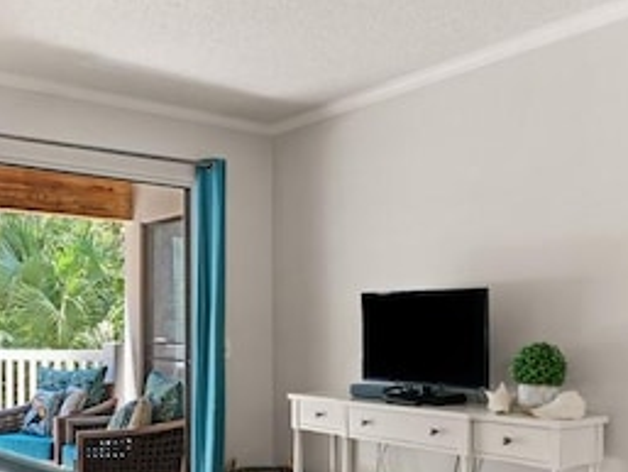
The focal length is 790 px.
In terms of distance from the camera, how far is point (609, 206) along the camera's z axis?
332 cm

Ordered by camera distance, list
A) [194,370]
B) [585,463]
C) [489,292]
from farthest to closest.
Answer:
[194,370]
[489,292]
[585,463]

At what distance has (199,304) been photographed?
466 cm

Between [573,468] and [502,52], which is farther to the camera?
[502,52]

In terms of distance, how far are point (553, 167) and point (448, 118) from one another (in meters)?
0.68

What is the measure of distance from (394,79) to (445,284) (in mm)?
1097

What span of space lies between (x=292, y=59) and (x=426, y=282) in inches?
50.0

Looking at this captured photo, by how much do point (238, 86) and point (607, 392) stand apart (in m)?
2.39

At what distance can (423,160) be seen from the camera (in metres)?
4.14

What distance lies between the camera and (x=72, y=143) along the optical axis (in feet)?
13.9

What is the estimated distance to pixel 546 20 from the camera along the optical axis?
3476mm

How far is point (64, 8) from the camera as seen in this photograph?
127 inches

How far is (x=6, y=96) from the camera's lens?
403 cm

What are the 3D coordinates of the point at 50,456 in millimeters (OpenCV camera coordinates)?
(-1894, 1575, 5439)

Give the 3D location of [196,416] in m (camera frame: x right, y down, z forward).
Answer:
(-0.70, 1.08, 4.61)

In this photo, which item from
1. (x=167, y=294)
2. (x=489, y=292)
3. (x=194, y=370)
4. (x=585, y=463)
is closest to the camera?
(x=585, y=463)

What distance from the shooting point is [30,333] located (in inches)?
301

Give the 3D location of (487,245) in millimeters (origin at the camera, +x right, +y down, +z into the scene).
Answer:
(802, 59, 3777)

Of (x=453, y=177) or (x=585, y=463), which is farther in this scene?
(x=453, y=177)

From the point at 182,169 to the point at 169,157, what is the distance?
4.6 inches

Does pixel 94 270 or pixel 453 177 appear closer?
pixel 453 177

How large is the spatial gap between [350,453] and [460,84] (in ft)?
6.43

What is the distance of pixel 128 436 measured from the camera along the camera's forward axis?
15.4ft
